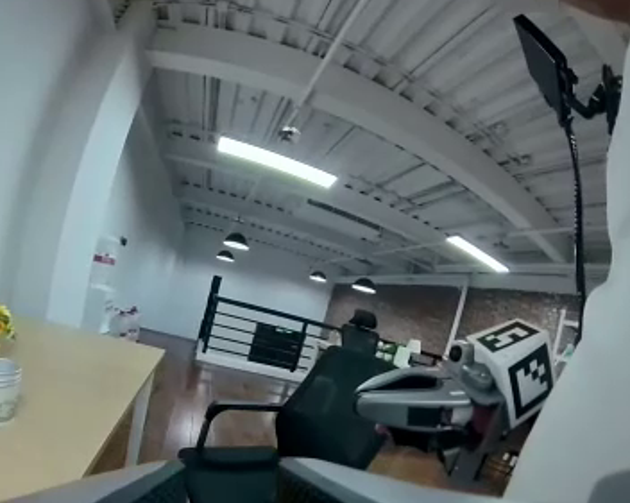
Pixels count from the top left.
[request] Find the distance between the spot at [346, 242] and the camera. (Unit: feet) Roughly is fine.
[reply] In camera coordinates, the spot at [346, 242] has a depth of 17 ft.
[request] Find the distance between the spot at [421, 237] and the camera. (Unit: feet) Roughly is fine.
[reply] In camera coordinates, the spot at [421, 237] has a depth of 15 ft.
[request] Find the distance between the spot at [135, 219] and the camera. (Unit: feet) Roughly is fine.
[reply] In camera coordinates, the spot at [135, 219] has a depth of 8 ft.
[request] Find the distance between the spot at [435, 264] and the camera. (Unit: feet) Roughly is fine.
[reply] In camera coordinates, the spot at [435, 264] has a depth of 17 ft.
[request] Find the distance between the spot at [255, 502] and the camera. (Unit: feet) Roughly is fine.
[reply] In camera coordinates, the spot at [255, 502] has a depth of 2 ft.
